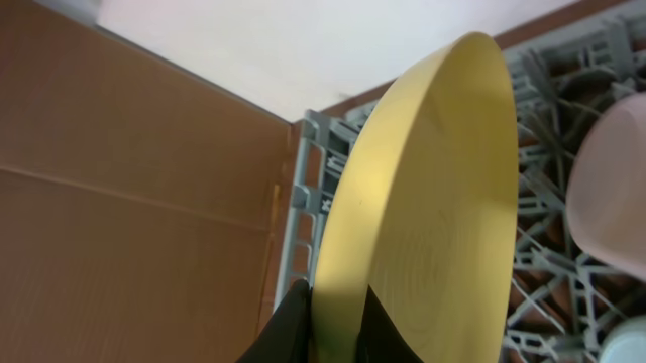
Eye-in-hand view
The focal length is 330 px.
> Depth reading at the point at [552, 220]?
~27.9 centimetres.
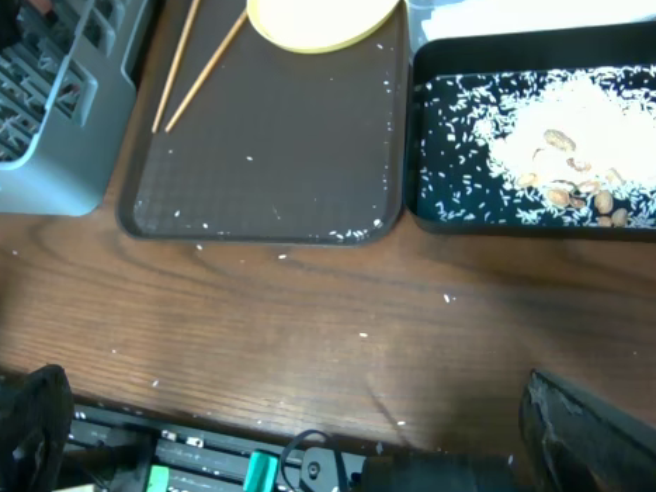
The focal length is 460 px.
> Depth reading at the point at [520, 159]?
~40.6 centimetres.
